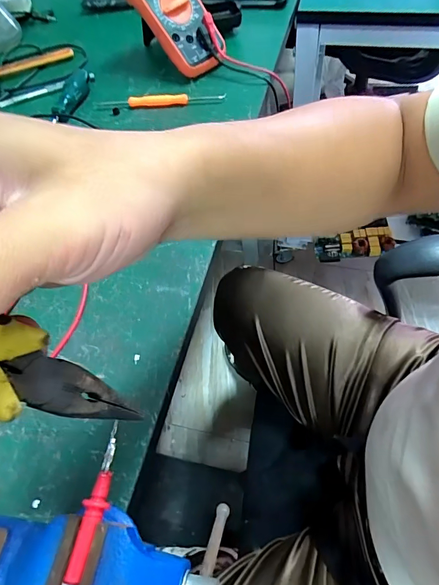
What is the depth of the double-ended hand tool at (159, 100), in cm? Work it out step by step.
Opposite edges: (95, 104), (225, 98)
True size across the line of sight ~ 17.1 cm
Size in the image = sqrt((225 - 95)**2 + (104 - 98)**2) = 130 px
Focal length ~ 380 px
Distance from the camera = focal length * true size / size in the image = 380 * 17.1 / 130 = 50.0 cm
